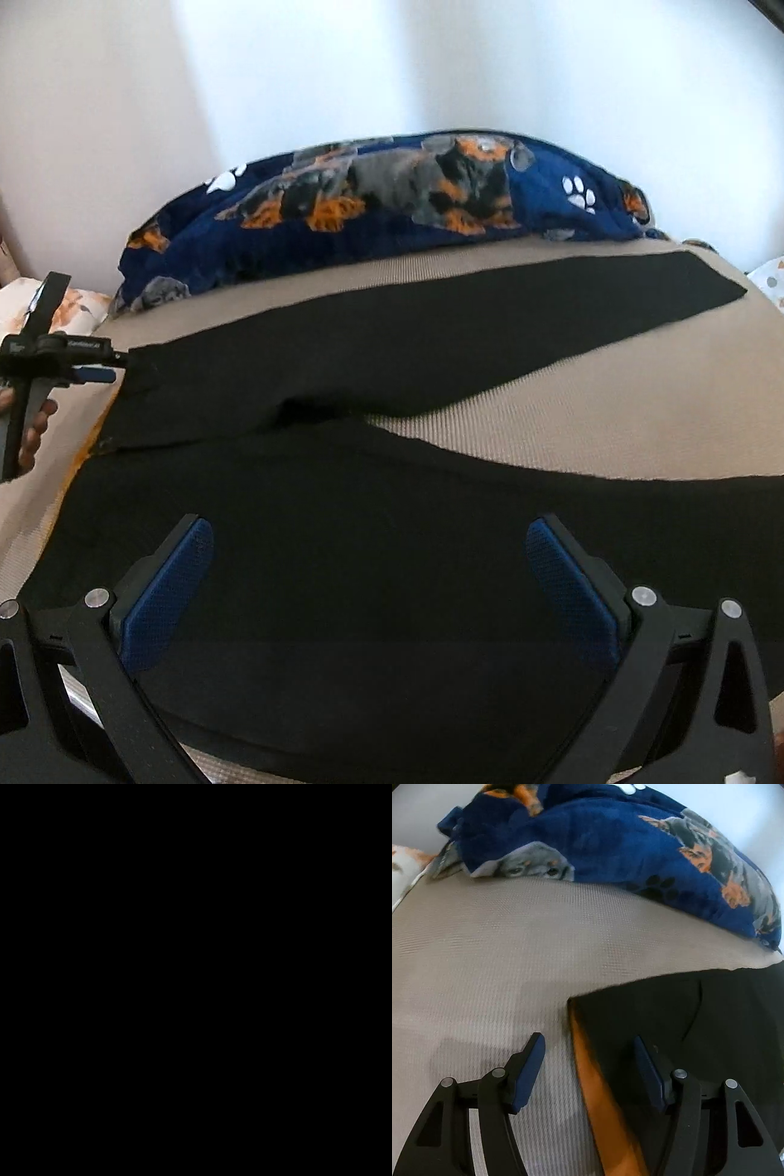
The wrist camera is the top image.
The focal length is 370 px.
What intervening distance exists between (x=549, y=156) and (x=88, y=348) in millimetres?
633

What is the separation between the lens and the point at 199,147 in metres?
0.505

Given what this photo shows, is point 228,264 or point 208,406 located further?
point 228,264

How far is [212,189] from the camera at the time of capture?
0.526 metres

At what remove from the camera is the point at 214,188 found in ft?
1.732

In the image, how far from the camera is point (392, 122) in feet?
1.597

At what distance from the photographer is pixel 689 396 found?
24.2 centimetres

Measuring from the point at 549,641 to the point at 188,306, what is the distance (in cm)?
58.3

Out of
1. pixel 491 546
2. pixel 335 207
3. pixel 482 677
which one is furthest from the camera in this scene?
pixel 335 207

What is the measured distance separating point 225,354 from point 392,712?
0.336 meters

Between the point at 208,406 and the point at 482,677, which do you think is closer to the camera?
the point at 482,677

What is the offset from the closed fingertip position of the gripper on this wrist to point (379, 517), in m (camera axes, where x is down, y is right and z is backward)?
(0.026, 0.000, -0.070)

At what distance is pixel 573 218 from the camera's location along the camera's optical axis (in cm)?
43.7

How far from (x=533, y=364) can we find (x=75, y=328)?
0.738 metres

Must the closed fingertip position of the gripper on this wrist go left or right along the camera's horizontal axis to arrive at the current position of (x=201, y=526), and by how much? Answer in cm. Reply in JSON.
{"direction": "left", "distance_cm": 5.1}

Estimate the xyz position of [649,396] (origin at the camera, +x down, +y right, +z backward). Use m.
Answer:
(0.001, 0.209, -0.250)

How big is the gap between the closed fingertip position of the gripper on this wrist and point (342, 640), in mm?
85

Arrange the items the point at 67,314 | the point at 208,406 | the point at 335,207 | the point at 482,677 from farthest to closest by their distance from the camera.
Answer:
1. the point at 67,314
2. the point at 335,207
3. the point at 208,406
4. the point at 482,677

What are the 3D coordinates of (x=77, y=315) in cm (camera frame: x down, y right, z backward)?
(-15.8, -59.6, -51.2)

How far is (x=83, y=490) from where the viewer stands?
0.232m

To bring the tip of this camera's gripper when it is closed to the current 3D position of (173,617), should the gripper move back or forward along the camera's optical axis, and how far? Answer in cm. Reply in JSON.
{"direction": "back", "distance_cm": 5.7}

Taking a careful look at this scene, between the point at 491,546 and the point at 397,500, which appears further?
the point at 397,500

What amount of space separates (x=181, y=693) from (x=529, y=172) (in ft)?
2.028

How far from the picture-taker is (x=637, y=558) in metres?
0.153

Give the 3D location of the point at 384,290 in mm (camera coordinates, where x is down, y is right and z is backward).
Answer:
(-111, -7, -404)

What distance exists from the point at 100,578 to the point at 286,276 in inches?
17.24

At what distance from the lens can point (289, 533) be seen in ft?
0.644
